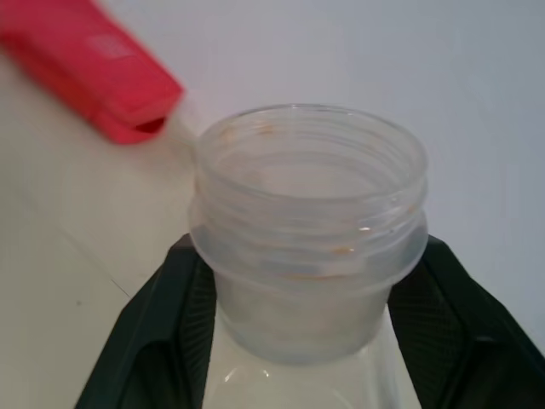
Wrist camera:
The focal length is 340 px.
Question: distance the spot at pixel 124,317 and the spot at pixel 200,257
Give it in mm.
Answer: roughly 19 millimetres

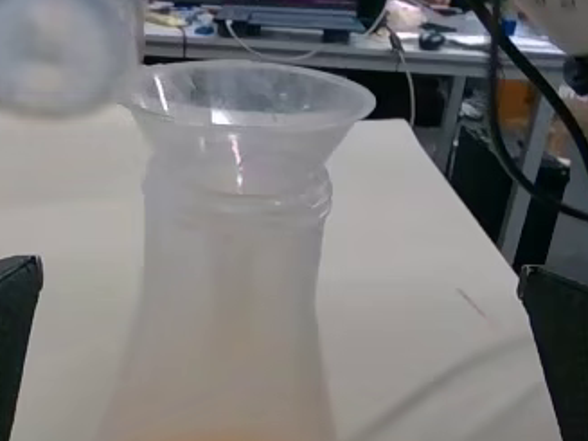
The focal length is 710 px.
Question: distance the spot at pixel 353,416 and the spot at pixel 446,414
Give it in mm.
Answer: roughly 41 millimetres

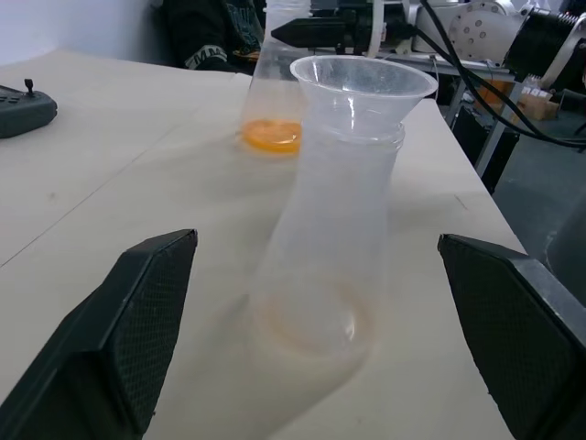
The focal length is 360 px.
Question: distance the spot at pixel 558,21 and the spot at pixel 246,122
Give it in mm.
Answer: roughly 316 millimetres

